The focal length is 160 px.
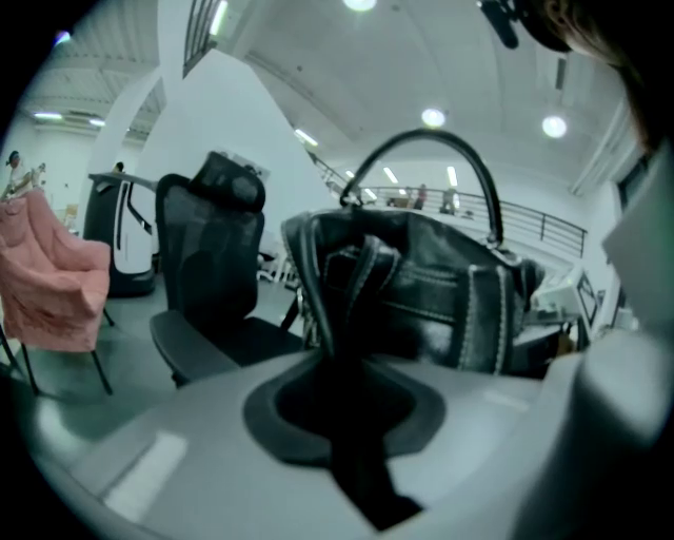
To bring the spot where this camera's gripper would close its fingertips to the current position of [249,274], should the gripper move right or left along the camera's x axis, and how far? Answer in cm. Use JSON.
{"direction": "left", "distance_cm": 41.9}

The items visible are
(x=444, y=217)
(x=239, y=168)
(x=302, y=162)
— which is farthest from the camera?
(x=444, y=217)

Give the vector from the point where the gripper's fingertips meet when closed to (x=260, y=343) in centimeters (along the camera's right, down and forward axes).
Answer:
(-32.6, 25.2, 47.3)

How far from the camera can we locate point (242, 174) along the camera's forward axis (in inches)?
21.14

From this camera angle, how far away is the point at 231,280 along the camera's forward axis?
0.59 m

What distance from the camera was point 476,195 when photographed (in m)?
3.27

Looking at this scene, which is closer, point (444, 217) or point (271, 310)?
point (271, 310)

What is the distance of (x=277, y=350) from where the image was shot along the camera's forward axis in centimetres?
57.9

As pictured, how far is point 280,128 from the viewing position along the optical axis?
7.079 feet

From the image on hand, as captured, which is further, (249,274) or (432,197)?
(432,197)

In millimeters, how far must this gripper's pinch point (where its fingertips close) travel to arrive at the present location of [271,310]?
1953

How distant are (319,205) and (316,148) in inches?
124.36

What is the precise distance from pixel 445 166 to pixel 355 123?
3244mm

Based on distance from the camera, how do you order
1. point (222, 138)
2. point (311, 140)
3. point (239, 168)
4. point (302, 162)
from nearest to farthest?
point (239, 168)
point (222, 138)
point (302, 162)
point (311, 140)

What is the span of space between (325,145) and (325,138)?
0.771ft

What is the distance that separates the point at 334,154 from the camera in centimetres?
532.4

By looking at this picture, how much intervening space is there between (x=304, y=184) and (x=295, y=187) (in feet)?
0.82

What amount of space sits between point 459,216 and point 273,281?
484.9 cm

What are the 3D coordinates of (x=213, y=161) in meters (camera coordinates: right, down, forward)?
(-0.412, -0.356, 0.384)

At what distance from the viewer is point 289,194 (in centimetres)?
272.1

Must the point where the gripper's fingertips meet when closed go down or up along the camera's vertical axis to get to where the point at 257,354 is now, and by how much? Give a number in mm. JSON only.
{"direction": "down", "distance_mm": 265}

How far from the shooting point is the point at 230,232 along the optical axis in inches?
22.25

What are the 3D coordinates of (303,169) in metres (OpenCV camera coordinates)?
(-0.671, -1.981, 2.796)

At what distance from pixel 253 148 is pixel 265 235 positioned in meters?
1.47

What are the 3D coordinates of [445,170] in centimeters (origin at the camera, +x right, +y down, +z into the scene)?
(325.6, -298.7, 376.8)

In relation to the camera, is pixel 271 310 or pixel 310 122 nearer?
pixel 271 310

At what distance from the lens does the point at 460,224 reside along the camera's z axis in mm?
3468
